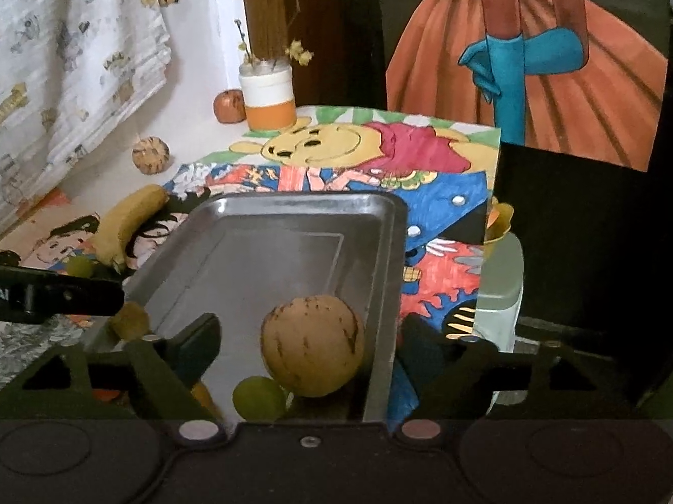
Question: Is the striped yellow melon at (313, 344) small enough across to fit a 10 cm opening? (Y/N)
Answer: Y.

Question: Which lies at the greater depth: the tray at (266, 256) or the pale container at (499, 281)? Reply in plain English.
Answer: The pale container, it's more distant.

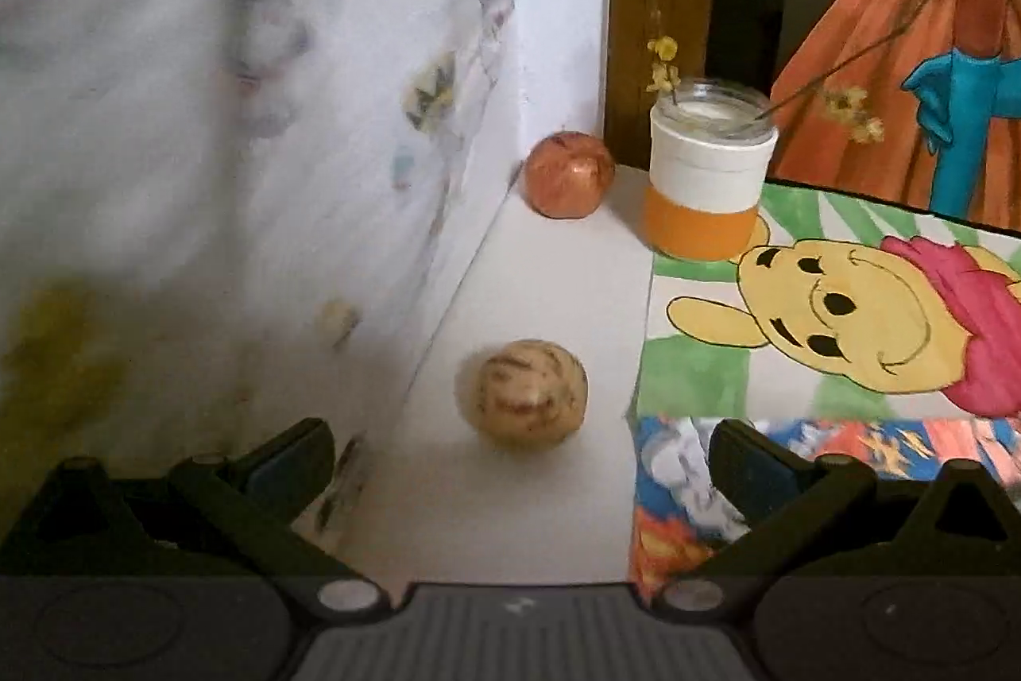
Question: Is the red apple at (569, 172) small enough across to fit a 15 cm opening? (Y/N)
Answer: Y.

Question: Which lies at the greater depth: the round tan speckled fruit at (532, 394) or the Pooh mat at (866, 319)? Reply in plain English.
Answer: The Pooh mat, it's more distant.

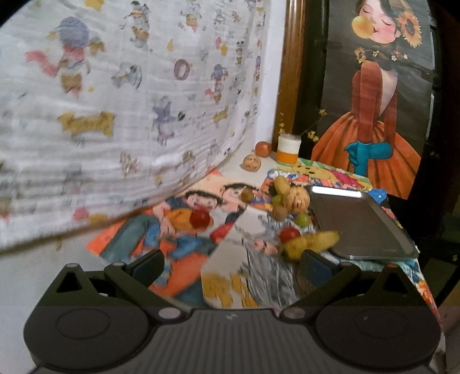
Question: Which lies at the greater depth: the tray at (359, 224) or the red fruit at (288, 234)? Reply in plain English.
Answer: The tray, it's more distant.

